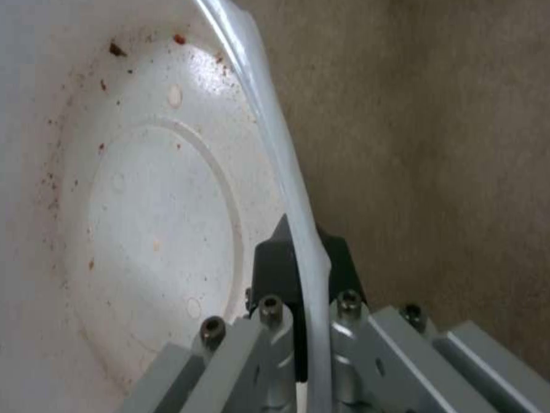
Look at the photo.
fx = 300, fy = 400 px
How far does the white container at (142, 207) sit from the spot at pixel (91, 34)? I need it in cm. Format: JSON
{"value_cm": 8.6}
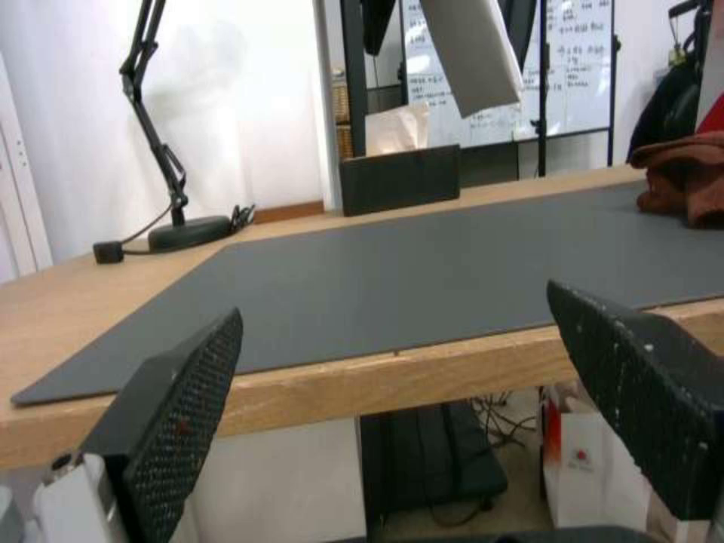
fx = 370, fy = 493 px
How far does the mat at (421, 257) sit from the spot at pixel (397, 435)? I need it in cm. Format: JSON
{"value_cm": 99.3}
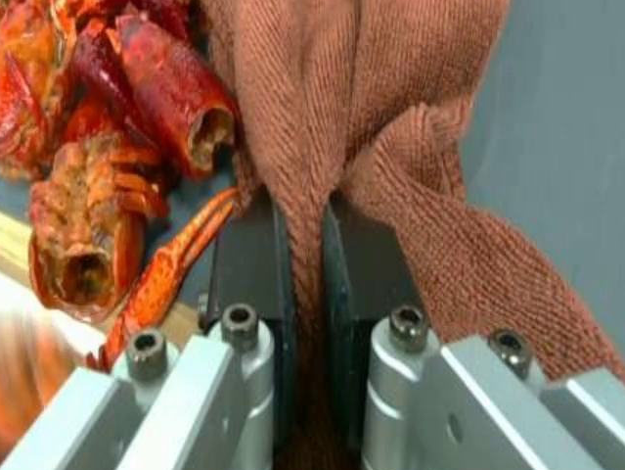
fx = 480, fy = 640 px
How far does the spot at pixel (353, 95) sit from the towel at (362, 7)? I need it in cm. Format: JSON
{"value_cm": 2.2}
